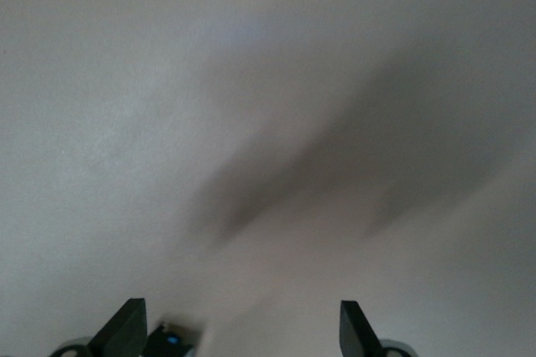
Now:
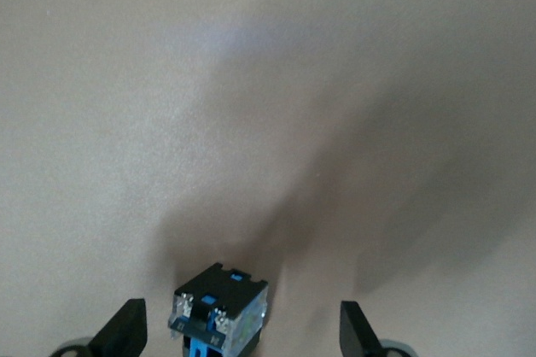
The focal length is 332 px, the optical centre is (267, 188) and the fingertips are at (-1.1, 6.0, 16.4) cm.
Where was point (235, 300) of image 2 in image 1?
out of view
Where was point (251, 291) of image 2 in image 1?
[180, 354]
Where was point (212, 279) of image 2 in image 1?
[155, 342]
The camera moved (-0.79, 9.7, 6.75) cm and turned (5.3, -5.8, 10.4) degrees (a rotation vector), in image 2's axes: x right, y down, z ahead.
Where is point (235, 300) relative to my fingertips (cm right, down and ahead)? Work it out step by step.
Match in image 1: out of view, so can't triangulate
Depth by eye ≈ 13.7 cm
Right of the camera = (x - centre x) · depth / focal length = (235 - 267) · 13.7 / 332 = -1.3 cm
Down from the camera = (y - centre y) · depth / focal length = (300 - 188) · 13.7 / 332 = 4.6 cm
From the fingertips = (right, down, depth) - fingertips = (-1.3, 4.6, 13.7) - (-1.1, 6.0, 16.4) = (-0.2, -1.4, -2.7) cm
If I closed now, would that point be between the fingertips? maybe
